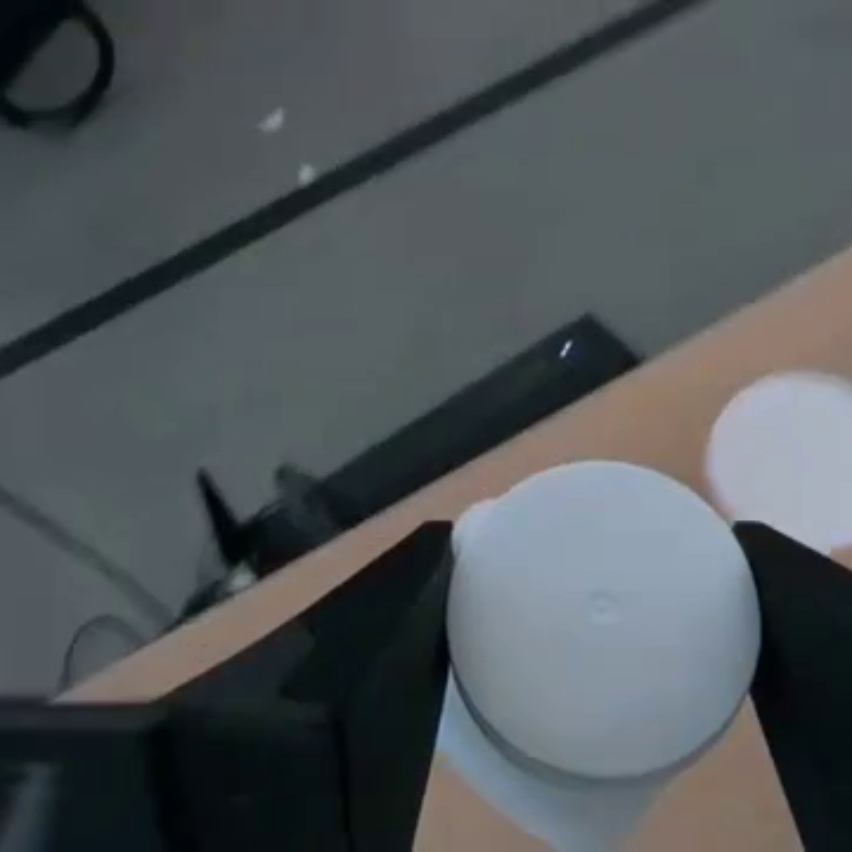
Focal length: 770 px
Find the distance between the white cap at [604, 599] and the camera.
Roughly 9.0 cm.
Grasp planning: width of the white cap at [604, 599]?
Roughly 3.7 cm.
